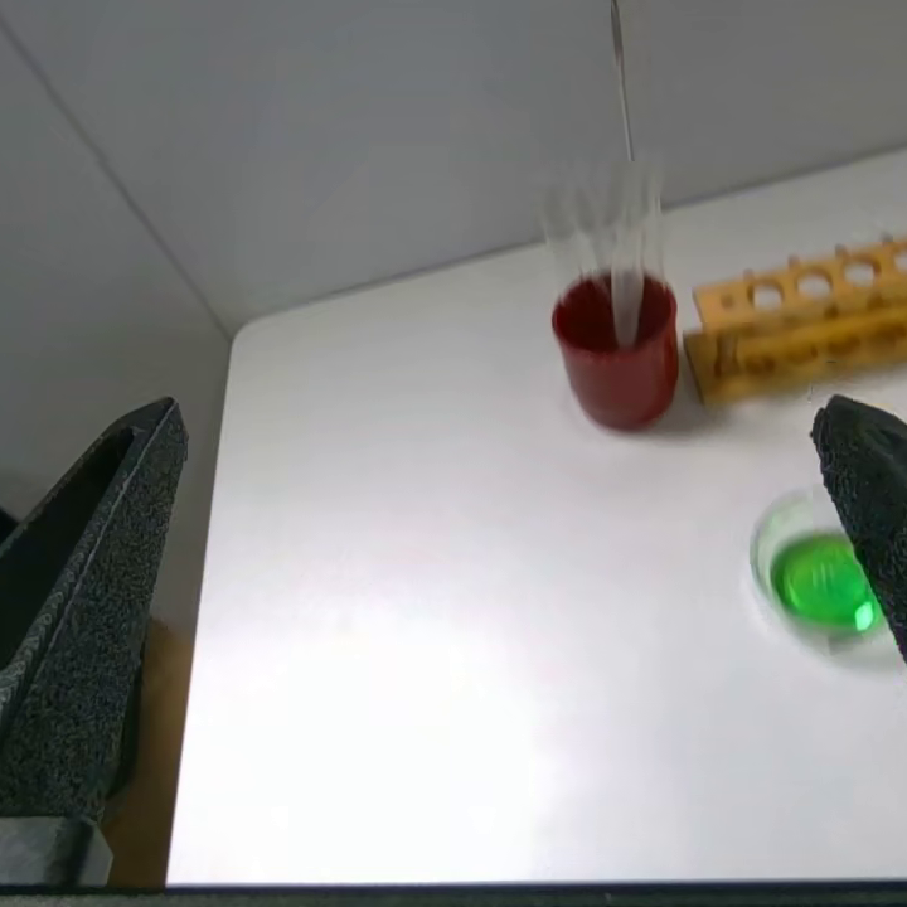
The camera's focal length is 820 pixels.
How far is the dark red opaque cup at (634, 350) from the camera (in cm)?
54.7
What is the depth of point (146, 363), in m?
0.830
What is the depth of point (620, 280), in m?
0.546
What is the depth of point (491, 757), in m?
0.487
